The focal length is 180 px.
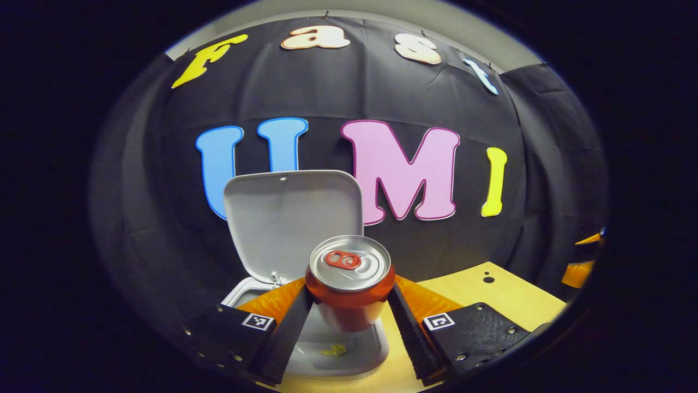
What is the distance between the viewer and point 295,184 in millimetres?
208

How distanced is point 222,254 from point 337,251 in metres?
0.550

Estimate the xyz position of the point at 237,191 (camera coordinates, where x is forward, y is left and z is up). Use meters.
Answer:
(0.201, 0.153, 0.017)

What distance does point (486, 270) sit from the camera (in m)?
0.560

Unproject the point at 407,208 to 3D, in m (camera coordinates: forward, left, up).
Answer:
(0.472, -0.162, -0.021)

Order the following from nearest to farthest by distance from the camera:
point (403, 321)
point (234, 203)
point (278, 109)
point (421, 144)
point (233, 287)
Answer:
point (403, 321) → point (234, 203) → point (278, 109) → point (421, 144) → point (233, 287)

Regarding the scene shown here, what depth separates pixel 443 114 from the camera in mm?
419

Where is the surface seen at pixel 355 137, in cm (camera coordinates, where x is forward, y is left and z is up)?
(41.1, -1.3, 18.3)

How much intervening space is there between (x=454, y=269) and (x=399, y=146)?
0.588 metres

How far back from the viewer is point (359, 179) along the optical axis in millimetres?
438

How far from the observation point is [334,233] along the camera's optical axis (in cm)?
22.9

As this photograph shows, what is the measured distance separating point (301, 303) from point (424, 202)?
0.457m

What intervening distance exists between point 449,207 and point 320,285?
0.512 meters

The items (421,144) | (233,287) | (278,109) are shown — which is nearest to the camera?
(278,109)

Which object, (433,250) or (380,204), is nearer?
(380,204)

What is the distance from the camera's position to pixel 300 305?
0.098 m

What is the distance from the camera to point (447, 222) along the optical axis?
1.654 ft

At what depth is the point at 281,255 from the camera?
229 millimetres

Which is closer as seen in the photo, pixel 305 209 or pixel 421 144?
pixel 305 209

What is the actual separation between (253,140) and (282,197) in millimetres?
289

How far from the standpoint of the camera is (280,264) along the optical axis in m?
0.231

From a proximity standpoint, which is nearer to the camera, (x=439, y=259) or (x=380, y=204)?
(x=380, y=204)

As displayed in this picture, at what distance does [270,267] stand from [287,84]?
50.2 centimetres
